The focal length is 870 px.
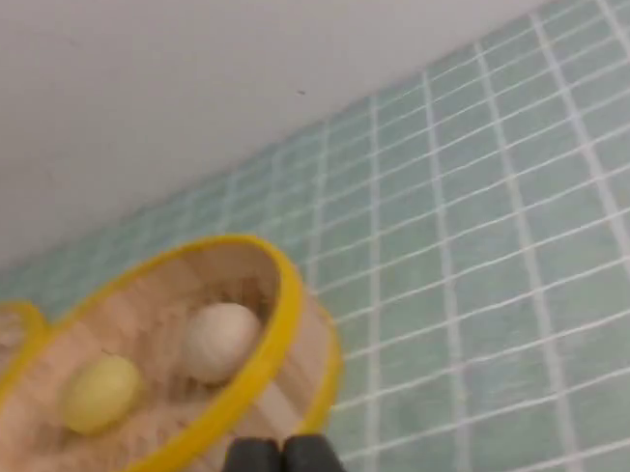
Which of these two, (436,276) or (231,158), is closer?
(436,276)

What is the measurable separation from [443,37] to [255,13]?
0.152 meters

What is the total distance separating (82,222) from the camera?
2.647ft

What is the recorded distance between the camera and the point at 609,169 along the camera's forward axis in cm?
51.0

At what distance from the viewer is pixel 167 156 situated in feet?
2.531

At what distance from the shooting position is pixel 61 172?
775 millimetres

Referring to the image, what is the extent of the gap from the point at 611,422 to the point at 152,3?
475 mm

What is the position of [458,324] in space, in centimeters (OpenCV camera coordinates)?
(7.9, 4.9, 49.2)

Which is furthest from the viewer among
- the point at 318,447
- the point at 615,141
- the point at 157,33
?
the point at 157,33

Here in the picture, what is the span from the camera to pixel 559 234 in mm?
495

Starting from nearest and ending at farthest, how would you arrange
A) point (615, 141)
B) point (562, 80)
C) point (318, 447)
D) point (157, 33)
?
point (318, 447) → point (615, 141) → point (562, 80) → point (157, 33)

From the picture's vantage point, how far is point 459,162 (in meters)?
0.611

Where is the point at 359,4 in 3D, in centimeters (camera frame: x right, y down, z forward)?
(3.4, -18.1, 70.2)

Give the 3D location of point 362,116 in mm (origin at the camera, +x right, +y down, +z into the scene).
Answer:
(40, -102, 758)

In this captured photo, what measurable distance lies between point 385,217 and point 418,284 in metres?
0.091

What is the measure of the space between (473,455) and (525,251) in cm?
13.5

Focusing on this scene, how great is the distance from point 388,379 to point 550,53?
28.5cm

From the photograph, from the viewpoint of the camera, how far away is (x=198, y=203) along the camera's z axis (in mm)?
777

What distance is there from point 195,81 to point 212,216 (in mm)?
114

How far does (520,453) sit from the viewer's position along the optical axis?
40.4cm

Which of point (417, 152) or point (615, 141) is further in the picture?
point (417, 152)

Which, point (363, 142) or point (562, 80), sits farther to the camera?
point (363, 142)

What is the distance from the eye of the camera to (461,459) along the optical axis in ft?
1.378
